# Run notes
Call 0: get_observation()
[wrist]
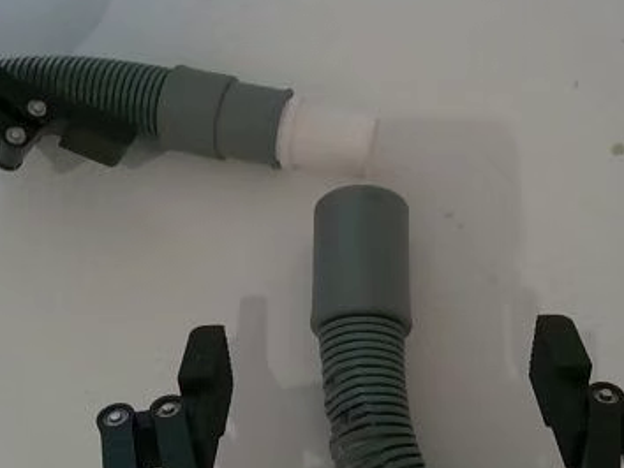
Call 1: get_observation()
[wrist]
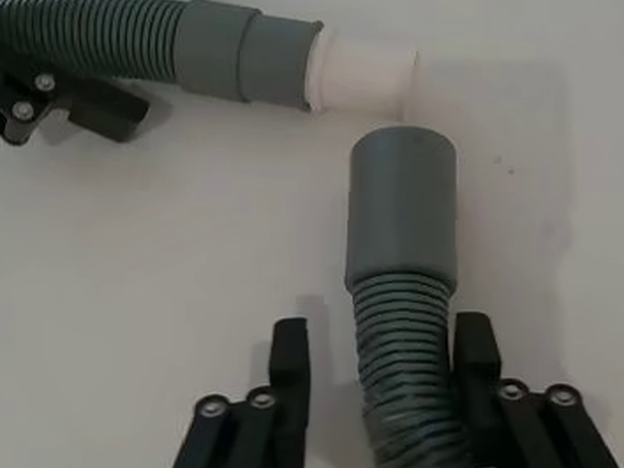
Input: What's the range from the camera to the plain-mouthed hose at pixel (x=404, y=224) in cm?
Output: 15.2cm
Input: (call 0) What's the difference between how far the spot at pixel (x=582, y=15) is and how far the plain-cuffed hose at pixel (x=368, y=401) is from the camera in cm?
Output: 7.4cm
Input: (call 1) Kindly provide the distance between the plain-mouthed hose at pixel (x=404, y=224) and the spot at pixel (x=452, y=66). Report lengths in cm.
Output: 5.4cm
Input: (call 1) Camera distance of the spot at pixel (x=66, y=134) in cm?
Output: 19.7cm
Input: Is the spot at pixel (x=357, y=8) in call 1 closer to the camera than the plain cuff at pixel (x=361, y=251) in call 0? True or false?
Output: false
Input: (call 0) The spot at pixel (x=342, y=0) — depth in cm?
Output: 23.7cm
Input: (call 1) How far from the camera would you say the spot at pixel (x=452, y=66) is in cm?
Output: 18.2cm
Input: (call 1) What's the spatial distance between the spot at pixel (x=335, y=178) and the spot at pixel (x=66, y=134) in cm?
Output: 7.8cm
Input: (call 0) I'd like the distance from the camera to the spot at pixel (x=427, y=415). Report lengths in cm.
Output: 17.2cm
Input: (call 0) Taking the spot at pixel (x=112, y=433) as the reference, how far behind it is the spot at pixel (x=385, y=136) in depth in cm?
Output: 6.5cm
